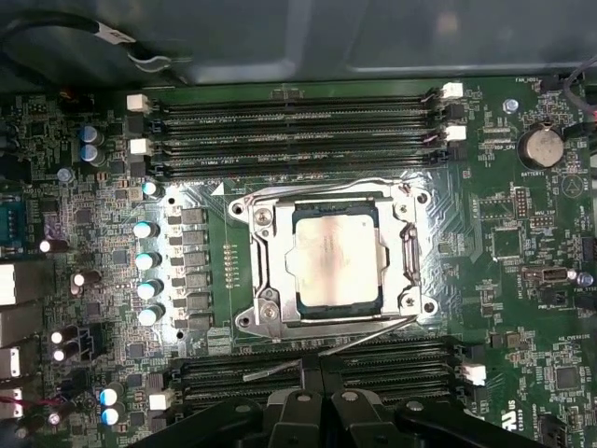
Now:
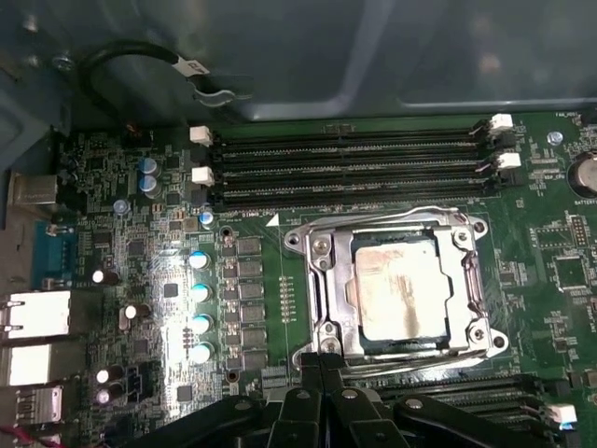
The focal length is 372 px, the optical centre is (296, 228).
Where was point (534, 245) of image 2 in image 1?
[474, 216]
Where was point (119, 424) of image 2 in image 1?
[76, 378]
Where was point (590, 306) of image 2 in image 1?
[521, 275]
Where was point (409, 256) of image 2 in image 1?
[348, 227]
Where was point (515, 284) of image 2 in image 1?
[452, 253]
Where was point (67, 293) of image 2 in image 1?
[12, 267]
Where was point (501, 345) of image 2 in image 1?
[431, 311]
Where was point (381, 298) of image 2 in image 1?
[319, 267]
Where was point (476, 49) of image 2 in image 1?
[420, 19]
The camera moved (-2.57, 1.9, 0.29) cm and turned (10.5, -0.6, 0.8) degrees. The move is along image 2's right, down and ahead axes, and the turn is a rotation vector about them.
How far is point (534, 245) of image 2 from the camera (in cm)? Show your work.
Same point in image 1: (474, 216)
Lens distortion: small
Corrected for the turn = (474, 216) rotated by (-10.5, 0.6, -0.8) degrees = (481, 282)
Parallax in x = 481 - 534 = -53 px
Pixels from centre = 481 - 296 = 185 px
Depth = (focal length × move right - pixels from centre × move ahead) / parallax = (372 × (-2.57) - 185 × 0.29) / (-53) = (-956.04 - 53.65) / (-53) = -1009.69 / (-53) = 19.1 cm
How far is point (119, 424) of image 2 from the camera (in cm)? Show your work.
Same point in image 1: (76, 378)
Lens distortion: small
Corrected for the turn = (76, 378) rotated by (-10.5, 0.6, -0.8) degrees = (62, 467)
Parallax in x = 62 - 119 = -57 px
Pixels from centre = 62 - 296 = -234 px
Depth = (focal length × move right - pixels from centre × move ahead) / parallax = (372 × (-2.57) - (-234) × 0.29) / (-57) = (-956.04 - (-67.86)) / (-57) = -888.18 / (-57) = 15.6 cm
